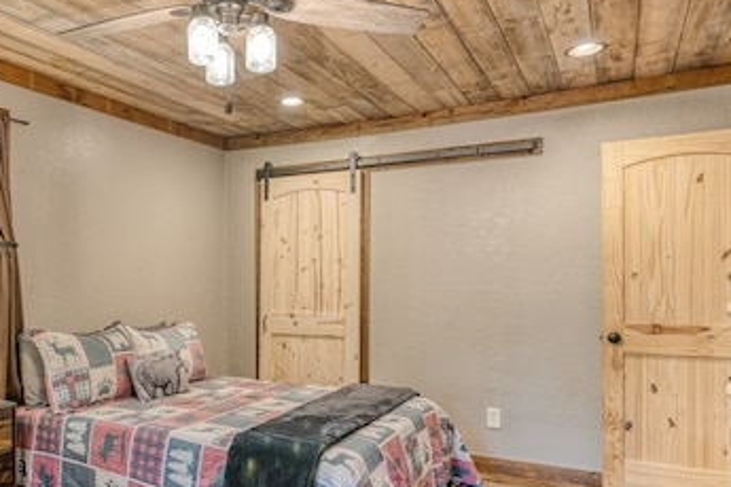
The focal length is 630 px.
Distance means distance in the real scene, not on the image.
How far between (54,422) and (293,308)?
2319mm

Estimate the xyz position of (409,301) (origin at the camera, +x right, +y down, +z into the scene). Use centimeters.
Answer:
(30, 42, 470)

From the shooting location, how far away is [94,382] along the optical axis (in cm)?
324

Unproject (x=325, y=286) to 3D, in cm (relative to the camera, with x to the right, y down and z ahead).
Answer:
(-34, 34, 493)

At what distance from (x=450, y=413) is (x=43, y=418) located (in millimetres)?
2674

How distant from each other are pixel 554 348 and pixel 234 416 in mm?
2210

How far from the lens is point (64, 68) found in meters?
3.41

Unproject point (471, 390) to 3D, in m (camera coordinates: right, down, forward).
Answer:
(0.69, 1.01, 4.49)

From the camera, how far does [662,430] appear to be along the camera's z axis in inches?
155

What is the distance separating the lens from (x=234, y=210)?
532 centimetres

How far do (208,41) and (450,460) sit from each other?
2530mm

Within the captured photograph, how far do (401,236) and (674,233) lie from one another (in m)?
1.70

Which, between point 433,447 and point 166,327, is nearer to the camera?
point 433,447

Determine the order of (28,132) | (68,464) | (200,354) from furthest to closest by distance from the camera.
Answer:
(200,354)
(28,132)
(68,464)

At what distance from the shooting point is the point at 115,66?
3.38m

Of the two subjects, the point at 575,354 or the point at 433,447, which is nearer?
the point at 433,447

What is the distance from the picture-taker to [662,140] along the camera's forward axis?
3.93 m

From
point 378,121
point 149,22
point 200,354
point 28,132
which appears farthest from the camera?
point 378,121

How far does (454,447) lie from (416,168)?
2.04 m

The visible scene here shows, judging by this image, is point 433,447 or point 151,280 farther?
point 151,280

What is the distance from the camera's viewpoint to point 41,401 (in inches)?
123

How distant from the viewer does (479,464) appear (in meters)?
4.43

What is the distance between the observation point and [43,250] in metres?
3.53
